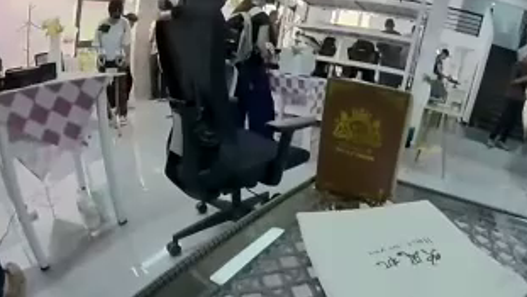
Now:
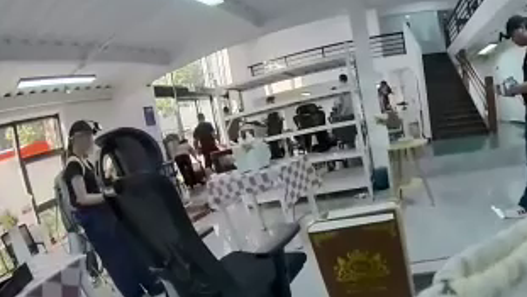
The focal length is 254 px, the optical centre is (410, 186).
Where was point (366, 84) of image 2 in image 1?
[429, 44]
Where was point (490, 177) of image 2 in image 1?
[507, 178]
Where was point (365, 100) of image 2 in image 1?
[421, 58]
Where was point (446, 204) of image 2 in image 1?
[454, 182]
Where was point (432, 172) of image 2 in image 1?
[455, 150]
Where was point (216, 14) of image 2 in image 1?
out of view
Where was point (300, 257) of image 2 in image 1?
[304, 154]
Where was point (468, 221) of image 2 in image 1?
hidden
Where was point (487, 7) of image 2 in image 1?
out of view
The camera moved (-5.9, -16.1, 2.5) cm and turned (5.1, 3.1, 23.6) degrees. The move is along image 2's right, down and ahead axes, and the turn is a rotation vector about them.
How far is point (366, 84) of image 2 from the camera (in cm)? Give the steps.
Match in image 1: (429, 44)
Lens distortion: too large to triangulate
Estimated depth ≈ 351.8 cm
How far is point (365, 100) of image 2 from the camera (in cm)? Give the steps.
Match in image 1: (421, 58)
Lens distortion: too large to triangulate
Estimated depth ≈ 356.8 cm
